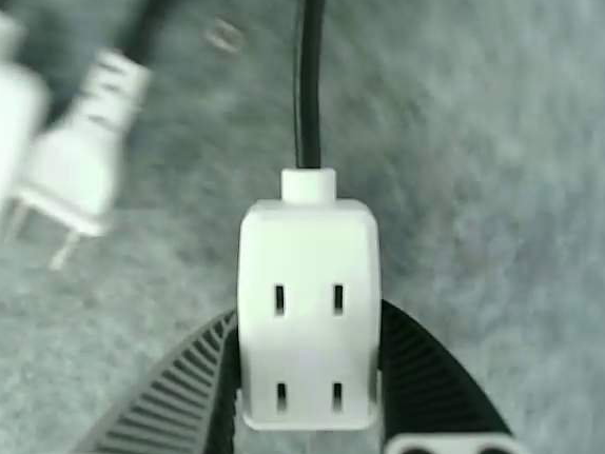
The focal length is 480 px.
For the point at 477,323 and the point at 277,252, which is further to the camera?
the point at 477,323

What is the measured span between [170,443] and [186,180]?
0.171ft

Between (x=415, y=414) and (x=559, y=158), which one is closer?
(x=415, y=414)

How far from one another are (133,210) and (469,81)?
0.076m

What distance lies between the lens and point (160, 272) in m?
0.112

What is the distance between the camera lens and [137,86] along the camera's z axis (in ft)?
0.317

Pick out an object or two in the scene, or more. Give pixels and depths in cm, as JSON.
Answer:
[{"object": "loose white two-prong plug", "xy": [80, 168], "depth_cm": 10.2}, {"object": "white outlet block", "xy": [309, 294], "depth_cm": 9.7}]

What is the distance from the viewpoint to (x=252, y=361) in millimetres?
99

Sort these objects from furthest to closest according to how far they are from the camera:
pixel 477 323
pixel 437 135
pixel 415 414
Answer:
pixel 477 323
pixel 437 135
pixel 415 414

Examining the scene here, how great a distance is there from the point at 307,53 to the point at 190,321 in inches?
2.66

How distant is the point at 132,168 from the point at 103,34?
26 mm

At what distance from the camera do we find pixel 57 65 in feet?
0.316

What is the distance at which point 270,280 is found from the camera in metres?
0.097

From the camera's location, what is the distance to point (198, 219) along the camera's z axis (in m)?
0.107

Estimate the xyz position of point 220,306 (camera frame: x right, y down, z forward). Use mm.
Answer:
(-20, 19, 115)

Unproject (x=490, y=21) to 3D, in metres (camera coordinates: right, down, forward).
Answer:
(0.036, -0.039, 0.091)

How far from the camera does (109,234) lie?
108 mm

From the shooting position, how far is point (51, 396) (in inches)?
4.96
